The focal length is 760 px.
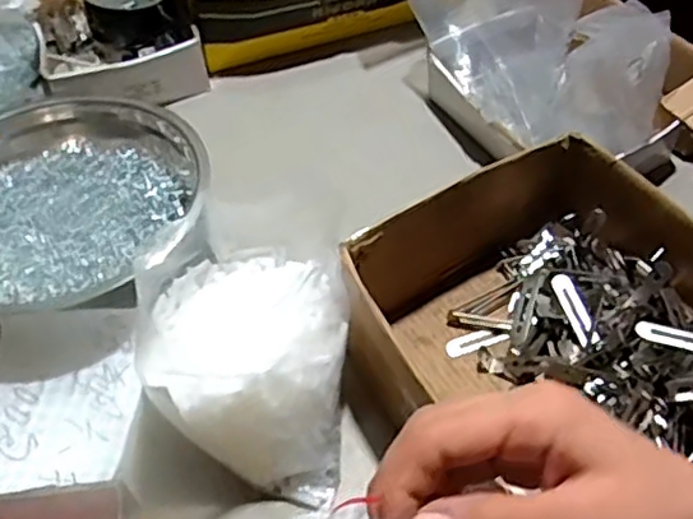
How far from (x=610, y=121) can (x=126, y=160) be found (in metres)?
0.486

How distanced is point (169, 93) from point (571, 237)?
46.1 centimetres

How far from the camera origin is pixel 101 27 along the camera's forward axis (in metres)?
0.890

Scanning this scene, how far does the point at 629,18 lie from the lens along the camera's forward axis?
0.664 metres

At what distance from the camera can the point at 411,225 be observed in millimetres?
602

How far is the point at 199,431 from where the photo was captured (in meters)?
0.552

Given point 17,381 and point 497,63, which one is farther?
point 497,63

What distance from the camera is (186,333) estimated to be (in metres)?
0.585

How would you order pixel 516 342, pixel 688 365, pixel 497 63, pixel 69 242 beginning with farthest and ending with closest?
pixel 497 63 → pixel 69 242 → pixel 516 342 → pixel 688 365

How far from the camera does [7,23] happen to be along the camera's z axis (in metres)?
0.839

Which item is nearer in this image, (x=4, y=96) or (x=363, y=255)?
(x=363, y=255)

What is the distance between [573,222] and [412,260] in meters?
0.165

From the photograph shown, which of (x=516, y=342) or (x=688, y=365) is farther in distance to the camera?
(x=516, y=342)

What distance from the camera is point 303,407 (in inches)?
21.57

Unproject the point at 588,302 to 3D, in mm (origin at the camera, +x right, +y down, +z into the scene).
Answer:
(209, 38, 634)

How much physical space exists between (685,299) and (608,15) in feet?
0.922

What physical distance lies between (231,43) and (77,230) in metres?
0.276

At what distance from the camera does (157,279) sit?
60.5 cm

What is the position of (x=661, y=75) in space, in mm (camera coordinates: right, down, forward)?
(297, -173, 670)

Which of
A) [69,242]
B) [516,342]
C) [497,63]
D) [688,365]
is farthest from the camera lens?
[497,63]

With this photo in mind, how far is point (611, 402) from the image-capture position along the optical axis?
0.570 meters

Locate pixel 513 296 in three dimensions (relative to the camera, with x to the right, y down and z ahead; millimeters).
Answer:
(147, 32, 652)

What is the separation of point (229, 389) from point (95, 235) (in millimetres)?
268
